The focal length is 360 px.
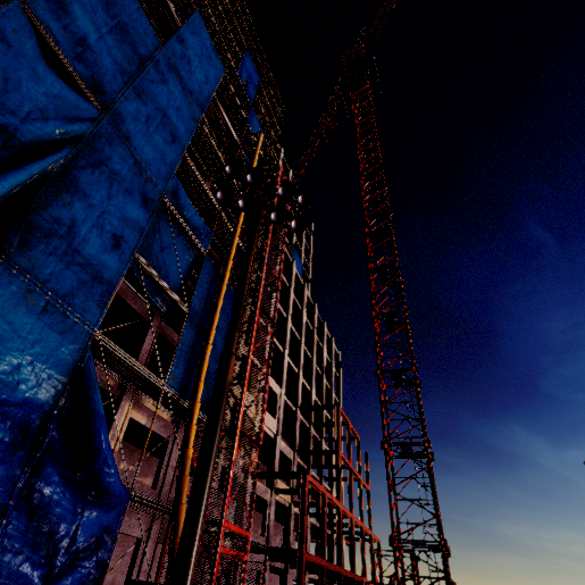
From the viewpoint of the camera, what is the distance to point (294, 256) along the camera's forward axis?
50.1m

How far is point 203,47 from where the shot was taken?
24673 millimetres

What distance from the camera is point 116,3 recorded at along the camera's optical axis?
645 inches

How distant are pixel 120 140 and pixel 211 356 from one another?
1069 cm

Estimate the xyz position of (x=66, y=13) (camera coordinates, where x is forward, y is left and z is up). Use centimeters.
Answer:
(1337, 854, 1051)

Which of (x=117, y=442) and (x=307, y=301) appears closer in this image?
(x=117, y=442)

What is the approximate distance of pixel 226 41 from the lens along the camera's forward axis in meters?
43.3

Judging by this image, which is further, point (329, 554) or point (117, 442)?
point (329, 554)

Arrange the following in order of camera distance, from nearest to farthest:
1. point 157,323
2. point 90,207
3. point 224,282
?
point 90,207 → point 157,323 → point 224,282

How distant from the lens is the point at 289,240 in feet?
197

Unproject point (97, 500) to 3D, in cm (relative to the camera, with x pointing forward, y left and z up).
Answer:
(1057, 601, -637)

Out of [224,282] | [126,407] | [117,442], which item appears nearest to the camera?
[117,442]

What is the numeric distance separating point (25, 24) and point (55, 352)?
34.9 ft

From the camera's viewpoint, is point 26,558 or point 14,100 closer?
point 26,558

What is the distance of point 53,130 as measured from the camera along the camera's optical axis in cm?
1143

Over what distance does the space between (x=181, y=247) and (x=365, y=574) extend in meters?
31.5

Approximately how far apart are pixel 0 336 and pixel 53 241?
3.43m

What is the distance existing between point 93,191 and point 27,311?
5.31 m

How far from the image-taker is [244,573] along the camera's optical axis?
1555cm

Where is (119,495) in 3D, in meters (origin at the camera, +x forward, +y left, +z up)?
(11.21, 5.61, -6.58)

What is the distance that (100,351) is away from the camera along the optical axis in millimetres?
12901

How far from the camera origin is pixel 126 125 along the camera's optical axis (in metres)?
15.4

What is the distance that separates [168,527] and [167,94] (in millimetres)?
21135
